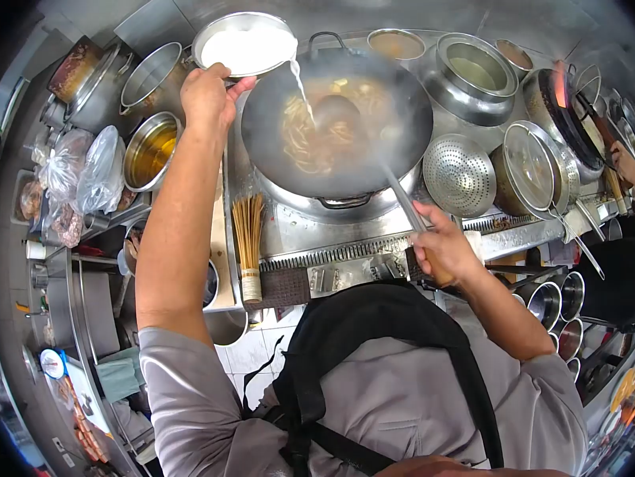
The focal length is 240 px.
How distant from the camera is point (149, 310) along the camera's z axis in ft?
0.690

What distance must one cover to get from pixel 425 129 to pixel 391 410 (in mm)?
534

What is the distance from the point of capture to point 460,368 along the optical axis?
0.196 meters

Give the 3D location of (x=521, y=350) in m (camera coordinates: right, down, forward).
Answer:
(0.293, 0.163, 0.230)

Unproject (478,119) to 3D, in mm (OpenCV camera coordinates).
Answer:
(552, -413, 628)

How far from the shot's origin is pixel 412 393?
183 mm

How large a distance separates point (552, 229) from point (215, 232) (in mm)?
1079

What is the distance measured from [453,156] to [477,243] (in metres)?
0.259

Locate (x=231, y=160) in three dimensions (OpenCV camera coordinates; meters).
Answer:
(-0.278, -0.249, 0.718)

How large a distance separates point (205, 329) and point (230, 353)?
4.472ft

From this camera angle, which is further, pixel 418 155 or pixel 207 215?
pixel 418 155

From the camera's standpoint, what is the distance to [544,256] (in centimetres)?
115.0

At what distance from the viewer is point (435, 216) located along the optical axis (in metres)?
0.349

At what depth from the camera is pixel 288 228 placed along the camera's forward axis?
2.271 feet

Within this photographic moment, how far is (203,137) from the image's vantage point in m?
0.247

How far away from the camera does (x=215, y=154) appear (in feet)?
0.879

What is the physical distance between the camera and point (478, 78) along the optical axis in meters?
0.580

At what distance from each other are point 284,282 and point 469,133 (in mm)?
769

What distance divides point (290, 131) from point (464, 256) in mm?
492
